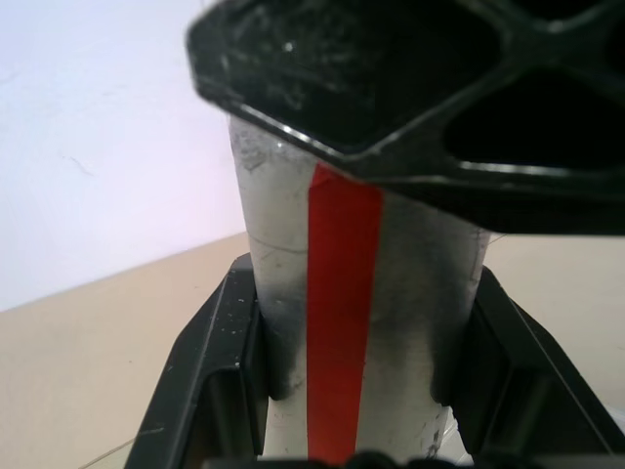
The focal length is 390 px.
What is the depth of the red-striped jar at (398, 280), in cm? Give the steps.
Real size ~ 3.8 cm
Edge pixels: (257, 296), (480, 272)
Size in the image = sqrt((480 - 257)**2 + (296 - 272)**2) = 224 px
Distance = focal length * real size / size in the image = 390 * 3.8 / 224 = 6.6 cm
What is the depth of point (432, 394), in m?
0.073
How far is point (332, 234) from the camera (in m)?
0.055
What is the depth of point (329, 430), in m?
0.075
